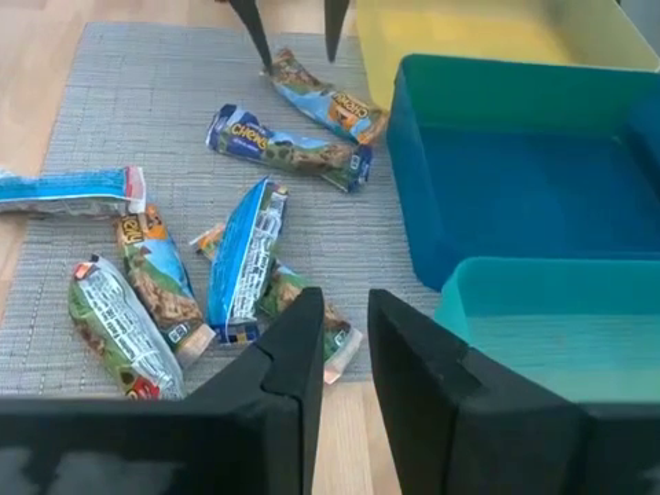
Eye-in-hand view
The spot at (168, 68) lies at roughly 40.6 cm from the camera.
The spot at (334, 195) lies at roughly 35.7 cm from the camera.
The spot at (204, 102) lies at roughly 38.9 cm from the camera.
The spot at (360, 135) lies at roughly 37.7 cm from the camera.
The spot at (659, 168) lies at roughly 41.0 cm from the camera.
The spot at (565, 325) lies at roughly 32.8 cm from the camera.
